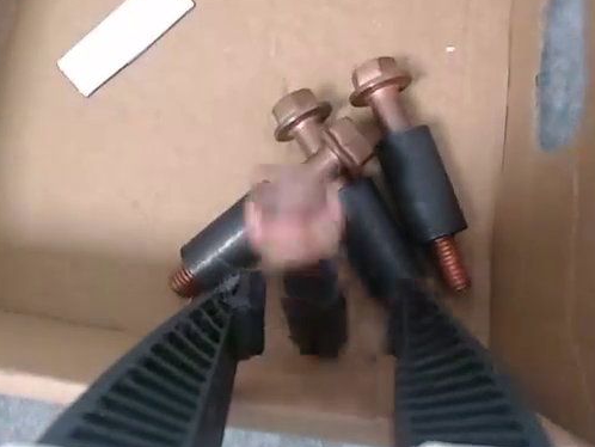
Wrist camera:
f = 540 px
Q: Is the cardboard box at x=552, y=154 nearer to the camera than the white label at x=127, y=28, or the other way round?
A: The cardboard box.
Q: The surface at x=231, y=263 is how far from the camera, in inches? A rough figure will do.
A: Roughly 6 in.
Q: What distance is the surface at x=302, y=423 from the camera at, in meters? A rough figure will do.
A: I'd say 0.11 m.
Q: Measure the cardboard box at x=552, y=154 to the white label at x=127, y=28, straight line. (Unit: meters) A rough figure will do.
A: Around 0.14 m, point to point.
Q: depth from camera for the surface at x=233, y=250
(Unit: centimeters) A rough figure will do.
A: Close to 16 cm.
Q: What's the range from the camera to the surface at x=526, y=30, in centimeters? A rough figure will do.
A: Somewhere near 16 cm.
